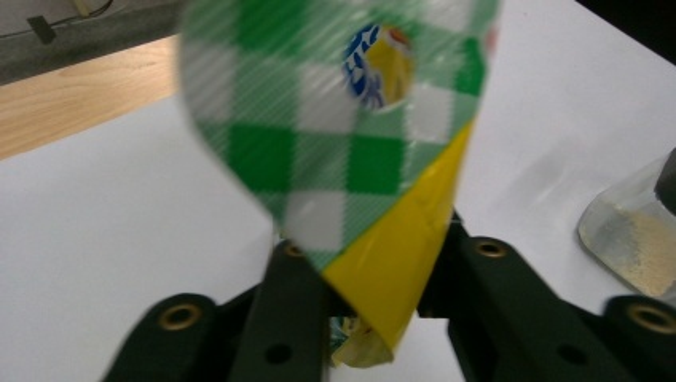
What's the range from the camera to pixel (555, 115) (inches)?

That's 13.1 in.

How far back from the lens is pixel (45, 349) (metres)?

0.168 m, roughly.

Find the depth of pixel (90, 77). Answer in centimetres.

28.5 cm from the camera.

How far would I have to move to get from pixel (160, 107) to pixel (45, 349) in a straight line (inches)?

Just about 6.5 in.

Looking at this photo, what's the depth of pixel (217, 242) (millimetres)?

Pixel (217, 242) sits about 210 mm away.

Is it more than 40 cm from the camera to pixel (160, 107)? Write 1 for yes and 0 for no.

0

